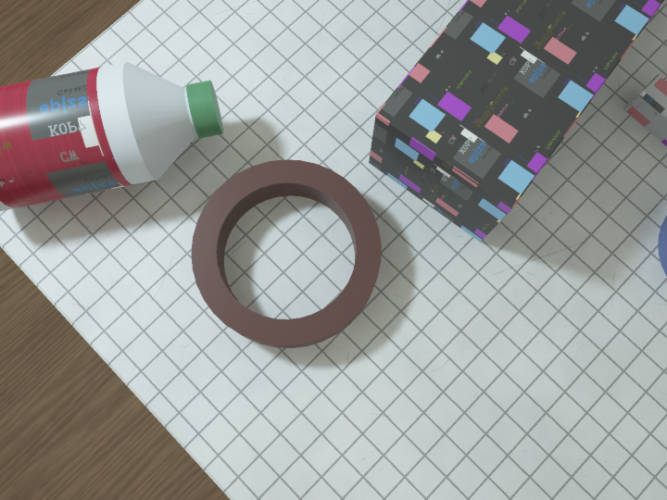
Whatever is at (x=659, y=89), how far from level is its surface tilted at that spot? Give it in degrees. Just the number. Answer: 0
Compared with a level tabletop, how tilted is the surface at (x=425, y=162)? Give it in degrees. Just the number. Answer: 90
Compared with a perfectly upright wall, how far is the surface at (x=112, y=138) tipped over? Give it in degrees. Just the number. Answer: 54
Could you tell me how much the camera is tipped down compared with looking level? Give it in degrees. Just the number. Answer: 77
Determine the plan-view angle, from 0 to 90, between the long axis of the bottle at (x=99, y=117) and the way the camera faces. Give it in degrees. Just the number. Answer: 79
